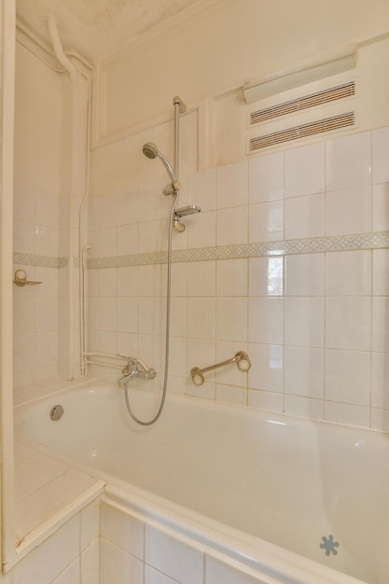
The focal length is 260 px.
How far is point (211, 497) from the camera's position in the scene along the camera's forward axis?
111 cm

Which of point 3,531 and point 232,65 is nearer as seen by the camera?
point 3,531

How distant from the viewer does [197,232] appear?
4.42ft

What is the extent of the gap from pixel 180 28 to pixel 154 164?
2.38 ft

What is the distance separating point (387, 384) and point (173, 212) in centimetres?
118

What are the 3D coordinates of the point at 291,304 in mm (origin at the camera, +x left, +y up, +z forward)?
(-429, -56, 1135)

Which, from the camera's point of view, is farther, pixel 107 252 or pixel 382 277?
pixel 107 252

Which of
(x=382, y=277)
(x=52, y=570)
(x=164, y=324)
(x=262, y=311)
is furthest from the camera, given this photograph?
(x=164, y=324)

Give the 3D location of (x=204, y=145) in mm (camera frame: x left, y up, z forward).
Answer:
(-53, 756, 1321)

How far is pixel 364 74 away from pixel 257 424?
1529 mm

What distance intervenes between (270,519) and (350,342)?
2.50ft

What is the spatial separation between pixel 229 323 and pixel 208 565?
83cm

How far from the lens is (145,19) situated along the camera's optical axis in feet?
4.59

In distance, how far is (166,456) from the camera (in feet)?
4.23

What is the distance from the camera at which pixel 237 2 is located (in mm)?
1268

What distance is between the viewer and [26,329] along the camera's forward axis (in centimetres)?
152

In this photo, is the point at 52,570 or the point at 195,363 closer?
the point at 52,570

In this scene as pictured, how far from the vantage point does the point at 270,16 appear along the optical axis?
47.2 inches

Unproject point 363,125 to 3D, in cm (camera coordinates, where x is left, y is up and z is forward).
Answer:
(-68, 67, 103)

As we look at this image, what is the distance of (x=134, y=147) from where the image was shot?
1559 millimetres

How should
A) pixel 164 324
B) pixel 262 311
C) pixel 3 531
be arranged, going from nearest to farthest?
pixel 3 531 → pixel 262 311 → pixel 164 324

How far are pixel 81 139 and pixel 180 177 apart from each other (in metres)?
0.83

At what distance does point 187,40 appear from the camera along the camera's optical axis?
1.40 m
